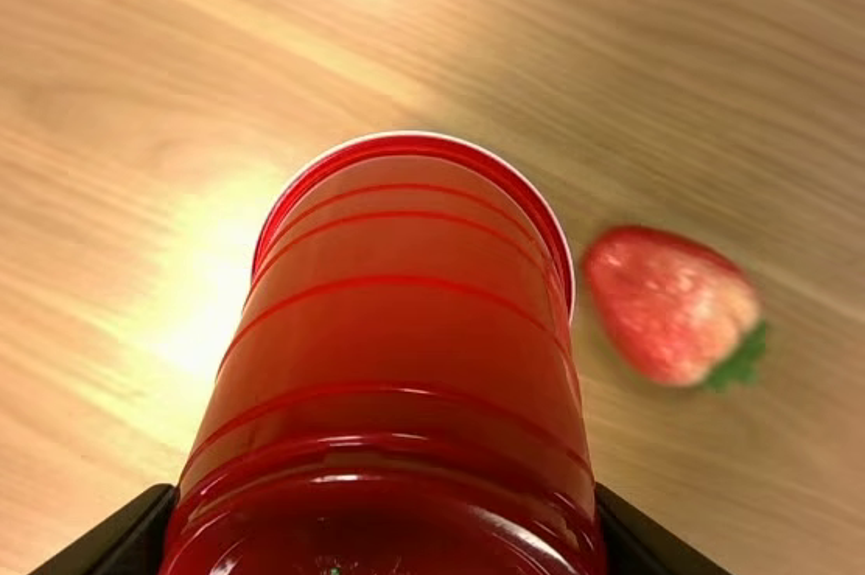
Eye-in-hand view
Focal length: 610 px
Give me the width of the strawberry seen at <671, 305>, please. [cm] Just the number. 6.0
quick check: the strawberry seen at <671, 305> or the red cup seen at <399, 442> closer to cam? red cup
In three-dimensional space, how far apart are the red cup seen at <399, 442> and the strawberry seen at <671, 305> in cm? Just the number. 21.0
